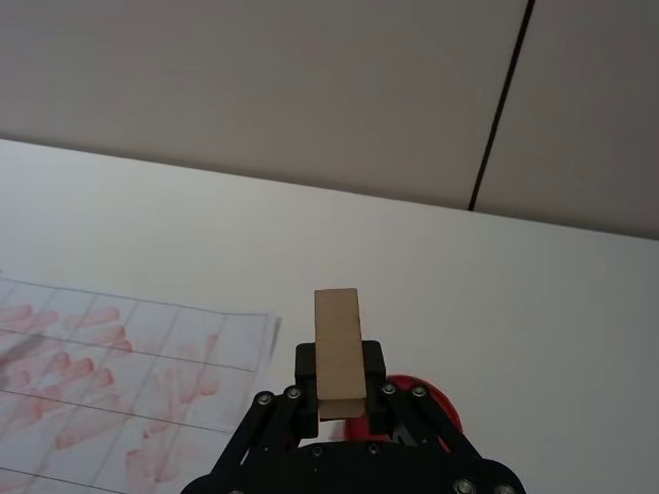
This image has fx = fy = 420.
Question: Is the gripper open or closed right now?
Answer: Closed around a block

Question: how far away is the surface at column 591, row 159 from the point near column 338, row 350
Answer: approximately 296 millimeters

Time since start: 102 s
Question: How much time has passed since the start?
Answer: 102 seconds have passed since the start.

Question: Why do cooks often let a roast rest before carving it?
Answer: Resting helps the meat keep more of its juices when it is cut.

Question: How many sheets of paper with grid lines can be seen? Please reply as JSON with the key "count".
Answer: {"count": 1}

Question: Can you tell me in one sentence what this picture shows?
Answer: A black robotic gripper holds a light brown rectangular block above a white table, with a red round object beneath it and a sheet of paper covered in grid lines and red marks to the left.

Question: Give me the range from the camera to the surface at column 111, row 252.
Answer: approximately 338 millimeters

